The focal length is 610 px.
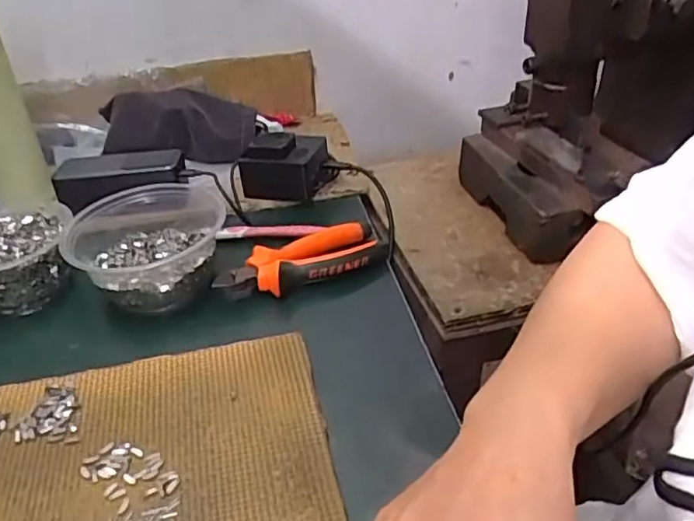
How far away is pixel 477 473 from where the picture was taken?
261 mm

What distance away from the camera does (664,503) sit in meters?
0.256

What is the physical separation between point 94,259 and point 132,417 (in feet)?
0.591

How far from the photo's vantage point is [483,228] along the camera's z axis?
60.9 cm

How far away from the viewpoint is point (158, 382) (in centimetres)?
42.4

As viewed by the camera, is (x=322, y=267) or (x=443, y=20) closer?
(x=322, y=267)

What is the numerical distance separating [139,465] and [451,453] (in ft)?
0.644

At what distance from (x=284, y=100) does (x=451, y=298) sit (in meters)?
0.394

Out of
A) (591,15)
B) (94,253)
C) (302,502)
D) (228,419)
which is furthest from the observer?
(94,253)

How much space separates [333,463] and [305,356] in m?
0.091

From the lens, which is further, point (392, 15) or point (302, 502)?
point (392, 15)

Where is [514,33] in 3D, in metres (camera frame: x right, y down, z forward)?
(0.221, -0.303, 0.833)

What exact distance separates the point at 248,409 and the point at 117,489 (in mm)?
92

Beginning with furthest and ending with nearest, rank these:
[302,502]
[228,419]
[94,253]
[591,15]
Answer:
1. [94,253]
2. [591,15]
3. [228,419]
4. [302,502]

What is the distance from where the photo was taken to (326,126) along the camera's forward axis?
2.591 feet

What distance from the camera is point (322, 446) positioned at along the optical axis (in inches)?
14.78

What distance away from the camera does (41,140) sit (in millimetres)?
707

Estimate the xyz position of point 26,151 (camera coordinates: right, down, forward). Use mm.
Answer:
(-360, -122, 665)

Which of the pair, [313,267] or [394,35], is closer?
[313,267]

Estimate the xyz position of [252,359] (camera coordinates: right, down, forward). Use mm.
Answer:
(-68, 72, 439)

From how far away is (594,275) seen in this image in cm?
36.5

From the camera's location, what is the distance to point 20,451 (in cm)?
38.2

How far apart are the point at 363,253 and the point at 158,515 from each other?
0.265 m
